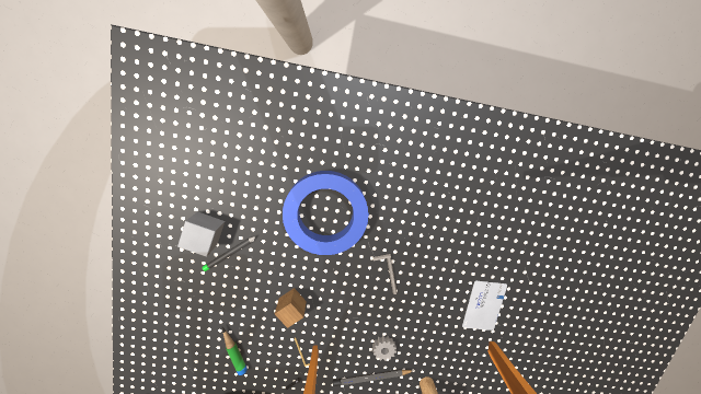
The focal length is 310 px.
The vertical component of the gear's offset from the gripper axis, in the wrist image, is 25.5 cm down.
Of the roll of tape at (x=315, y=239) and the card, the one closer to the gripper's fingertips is the roll of tape.
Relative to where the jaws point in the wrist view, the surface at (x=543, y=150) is 6.7 cm up.
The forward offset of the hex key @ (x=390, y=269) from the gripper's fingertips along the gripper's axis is 28.5 cm.
